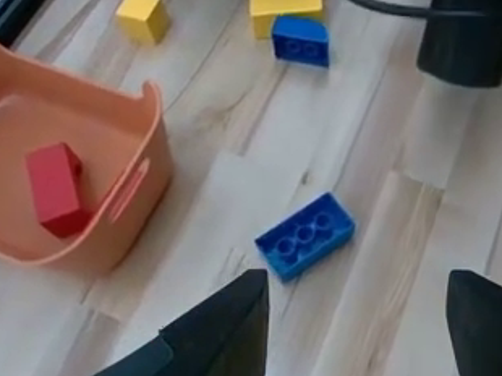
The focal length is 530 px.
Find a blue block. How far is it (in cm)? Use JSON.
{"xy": [311, 234], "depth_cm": 36.8}
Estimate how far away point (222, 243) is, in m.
0.387
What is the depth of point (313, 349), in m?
0.354
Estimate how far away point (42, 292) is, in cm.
37.7
